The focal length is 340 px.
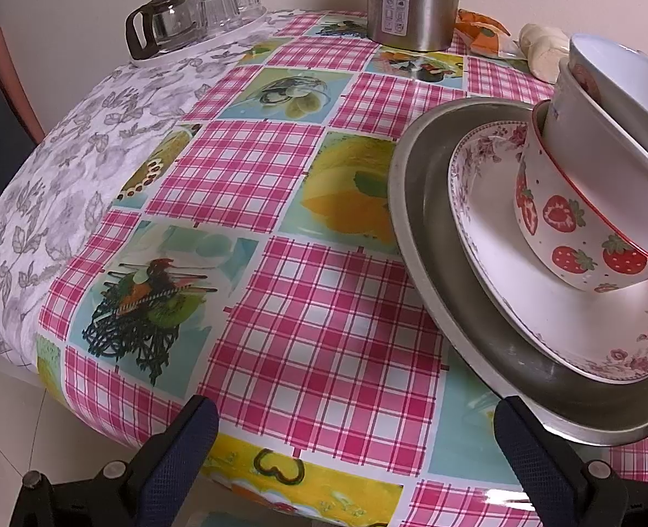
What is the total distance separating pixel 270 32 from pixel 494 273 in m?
0.52

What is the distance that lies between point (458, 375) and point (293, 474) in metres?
0.10

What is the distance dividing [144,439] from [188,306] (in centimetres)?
8.8

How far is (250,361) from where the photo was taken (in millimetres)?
171

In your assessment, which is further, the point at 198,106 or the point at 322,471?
the point at 198,106

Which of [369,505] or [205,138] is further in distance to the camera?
[205,138]

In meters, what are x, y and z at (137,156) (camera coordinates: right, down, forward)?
(-0.194, -0.115, 0.298)

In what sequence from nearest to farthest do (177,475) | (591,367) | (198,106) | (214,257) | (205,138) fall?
(177,475) → (591,367) → (214,257) → (205,138) → (198,106)

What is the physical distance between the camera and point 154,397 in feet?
0.53

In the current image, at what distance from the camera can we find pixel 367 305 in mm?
191

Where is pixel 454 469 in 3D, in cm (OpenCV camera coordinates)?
(6.3, 10.0, 13.2)

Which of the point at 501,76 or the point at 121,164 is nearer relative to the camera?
the point at 121,164

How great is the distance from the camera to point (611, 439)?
0.284ft

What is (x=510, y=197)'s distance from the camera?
182 mm

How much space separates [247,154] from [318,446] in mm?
233

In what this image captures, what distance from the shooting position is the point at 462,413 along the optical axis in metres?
0.15

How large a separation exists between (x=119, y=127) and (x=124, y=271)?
24.8 cm

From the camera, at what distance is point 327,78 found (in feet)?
1.11

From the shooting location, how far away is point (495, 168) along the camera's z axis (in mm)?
191

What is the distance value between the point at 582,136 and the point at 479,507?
0.580 feet

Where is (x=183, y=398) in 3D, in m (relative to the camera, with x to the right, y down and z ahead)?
(-0.078, 0.071, 0.161)

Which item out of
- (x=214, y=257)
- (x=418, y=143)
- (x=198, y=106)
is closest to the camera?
(x=418, y=143)

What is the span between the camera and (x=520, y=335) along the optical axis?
11.8 cm
